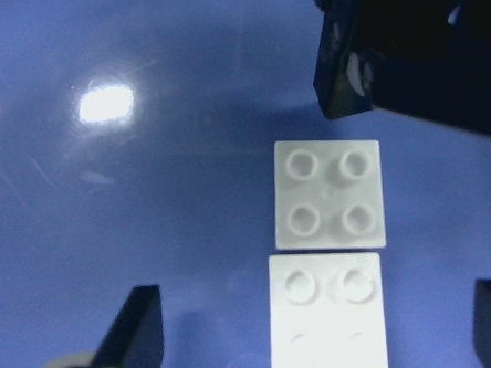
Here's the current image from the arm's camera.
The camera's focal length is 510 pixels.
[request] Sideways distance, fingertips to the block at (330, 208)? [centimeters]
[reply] Right: 0.4 centimetres.
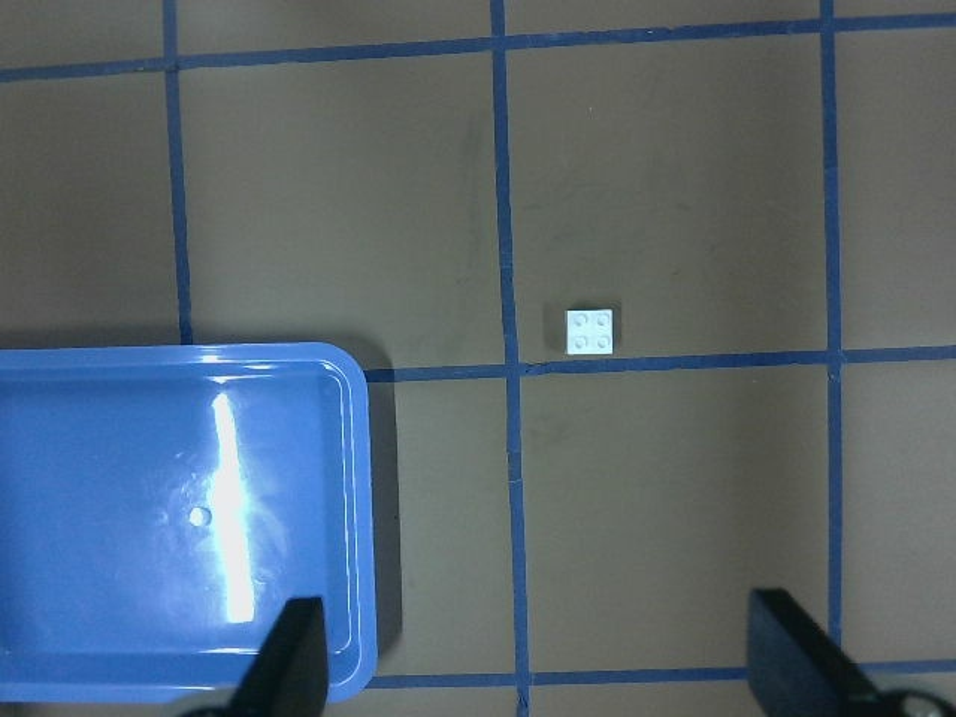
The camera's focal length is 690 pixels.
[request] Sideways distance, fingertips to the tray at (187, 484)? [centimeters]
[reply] Left: 23.8 centimetres.
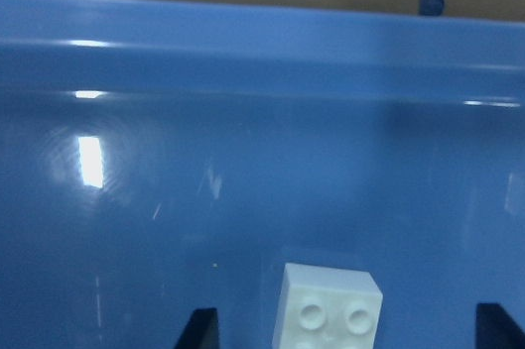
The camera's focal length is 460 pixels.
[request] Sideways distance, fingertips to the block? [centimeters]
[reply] Left: 0.5 centimetres.
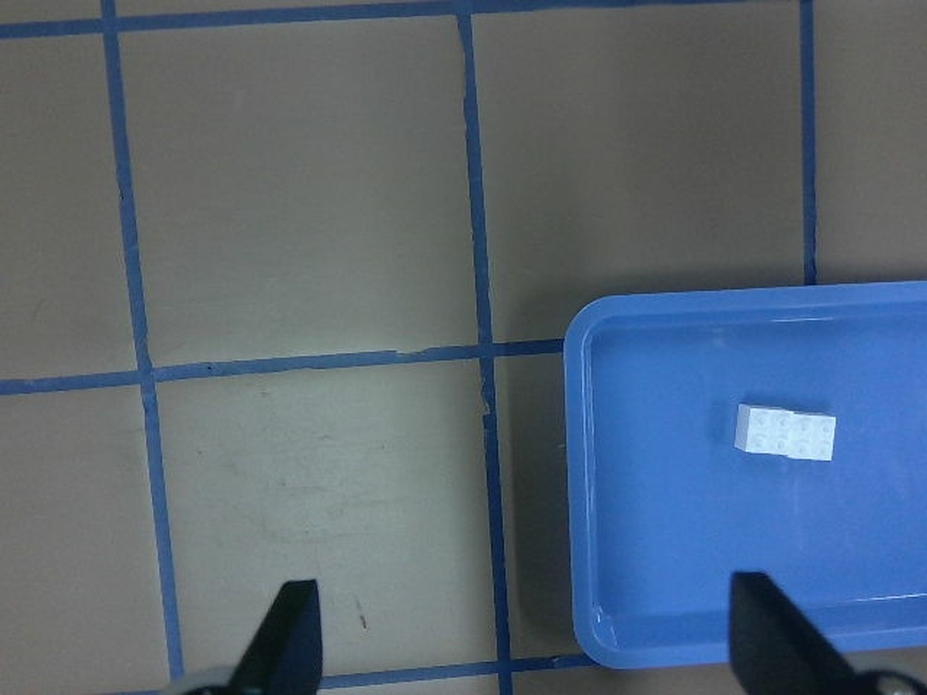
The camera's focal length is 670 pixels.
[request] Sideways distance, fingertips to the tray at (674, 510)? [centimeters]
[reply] Right: 13.8 centimetres.
